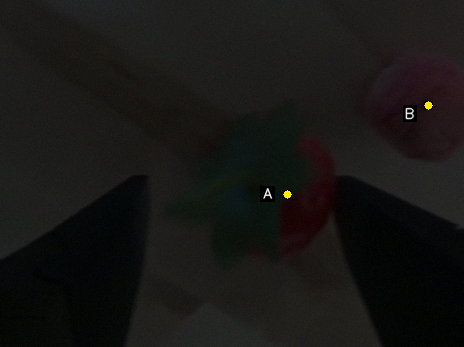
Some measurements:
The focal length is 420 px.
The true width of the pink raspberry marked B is 2.6 centimeters.
